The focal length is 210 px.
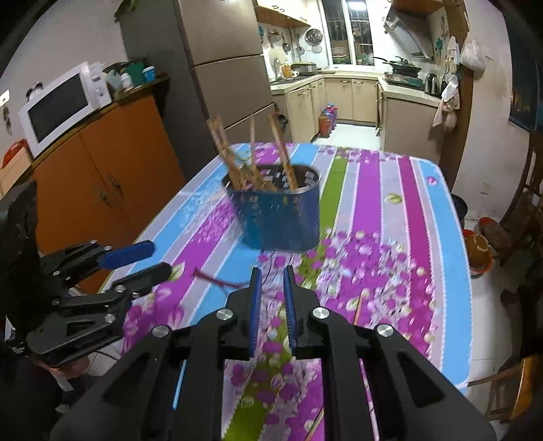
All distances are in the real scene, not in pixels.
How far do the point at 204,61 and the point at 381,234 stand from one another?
0.949m

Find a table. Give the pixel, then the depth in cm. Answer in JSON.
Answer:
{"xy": [424, 217], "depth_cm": 36.9}

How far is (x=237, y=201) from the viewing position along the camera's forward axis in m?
0.316

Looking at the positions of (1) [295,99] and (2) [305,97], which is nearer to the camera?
(1) [295,99]

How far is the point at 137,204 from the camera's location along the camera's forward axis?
852 millimetres

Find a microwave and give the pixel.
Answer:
[64, 105]

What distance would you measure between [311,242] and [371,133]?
9.125 ft

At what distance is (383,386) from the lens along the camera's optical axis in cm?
4.6

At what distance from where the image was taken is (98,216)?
0.664 meters

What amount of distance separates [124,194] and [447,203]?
118.5 centimetres

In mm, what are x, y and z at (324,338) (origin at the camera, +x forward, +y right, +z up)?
(72, 20, -45)

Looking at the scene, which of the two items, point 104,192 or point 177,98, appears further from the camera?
point 177,98

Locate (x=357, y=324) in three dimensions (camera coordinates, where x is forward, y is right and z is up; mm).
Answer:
(261, 123, -146)

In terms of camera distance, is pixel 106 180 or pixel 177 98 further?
pixel 177 98

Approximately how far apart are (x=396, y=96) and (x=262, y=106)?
982mm

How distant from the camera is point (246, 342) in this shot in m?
0.070

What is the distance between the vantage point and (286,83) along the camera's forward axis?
69.50 inches

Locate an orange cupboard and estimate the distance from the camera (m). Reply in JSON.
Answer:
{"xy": [112, 176], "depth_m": 0.693}

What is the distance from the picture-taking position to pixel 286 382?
221 mm

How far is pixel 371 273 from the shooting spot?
31.5 cm
